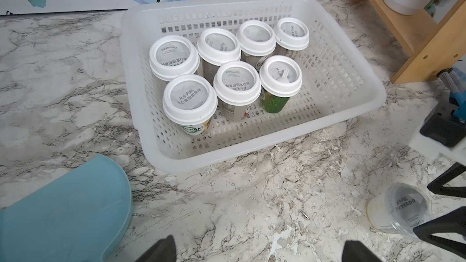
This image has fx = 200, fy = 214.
is the blue scoop near [49, 240] left of the jaws
(a) No (b) Yes
Answer: (b)
Does the white perforated basket near [343, 90] sit on the left-hand side of the gripper in this picture?
(a) Yes (b) No
Answer: (b)
Tell me the distance from the viewpoint to the blue scoop near [49, 240].
(a) 23 centimetres (b) 11 centimetres
Answer: (a)
Going 20 centimetres along the direction the fingers point: short of the white perforated basket near [343, 90] still?
(a) Yes (b) No
Answer: (a)
